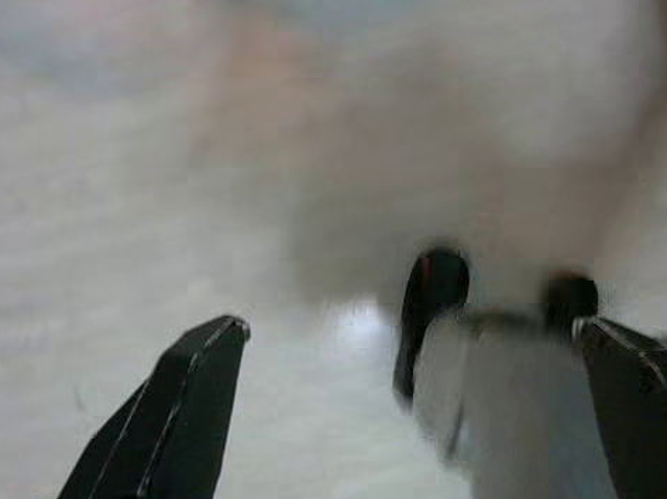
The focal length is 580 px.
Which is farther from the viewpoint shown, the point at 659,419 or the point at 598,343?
the point at 598,343

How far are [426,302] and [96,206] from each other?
385mm

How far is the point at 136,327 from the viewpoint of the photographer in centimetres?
67.7

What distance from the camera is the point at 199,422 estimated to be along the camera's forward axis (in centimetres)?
8.9

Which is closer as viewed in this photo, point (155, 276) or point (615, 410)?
point (615, 410)

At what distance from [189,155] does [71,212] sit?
15.1 cm

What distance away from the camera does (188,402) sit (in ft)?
0.275

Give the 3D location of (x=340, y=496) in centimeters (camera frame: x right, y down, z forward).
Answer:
(0.9, 29.4, 69.5)

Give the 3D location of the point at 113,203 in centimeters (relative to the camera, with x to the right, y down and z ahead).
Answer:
(-24.5, -5.2, 66.1)

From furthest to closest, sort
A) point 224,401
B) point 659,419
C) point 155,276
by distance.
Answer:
point 155,276 > point 224,401 > point 659,419

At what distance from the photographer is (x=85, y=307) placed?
67.4cm

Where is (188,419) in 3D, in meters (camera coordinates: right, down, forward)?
(-0.021, 0.024, 0.084)

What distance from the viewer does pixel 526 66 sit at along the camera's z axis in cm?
64.3

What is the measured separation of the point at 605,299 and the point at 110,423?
0.693m

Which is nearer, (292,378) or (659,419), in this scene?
(659,419)

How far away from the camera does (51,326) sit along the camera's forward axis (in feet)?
2.240

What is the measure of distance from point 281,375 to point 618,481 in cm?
60.7

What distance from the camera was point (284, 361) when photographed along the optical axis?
0.678 m

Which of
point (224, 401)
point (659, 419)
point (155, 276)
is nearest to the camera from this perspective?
point (659, 419)

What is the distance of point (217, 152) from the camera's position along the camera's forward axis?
657 millimetres

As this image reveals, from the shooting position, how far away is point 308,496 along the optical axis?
2.278ft

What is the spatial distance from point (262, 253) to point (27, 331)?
11.31 inches

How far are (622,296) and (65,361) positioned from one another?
2.149 feet
